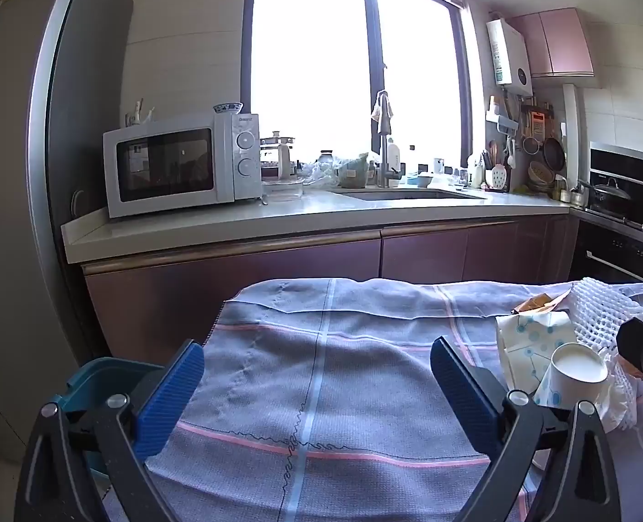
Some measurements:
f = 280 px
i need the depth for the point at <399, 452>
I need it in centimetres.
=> 17 cm
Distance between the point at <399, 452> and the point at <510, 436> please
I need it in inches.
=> 6 in
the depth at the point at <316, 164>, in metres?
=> 1.16 m
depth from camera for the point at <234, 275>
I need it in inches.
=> 23 in
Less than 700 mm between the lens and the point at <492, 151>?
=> No
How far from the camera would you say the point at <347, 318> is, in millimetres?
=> 337 mm
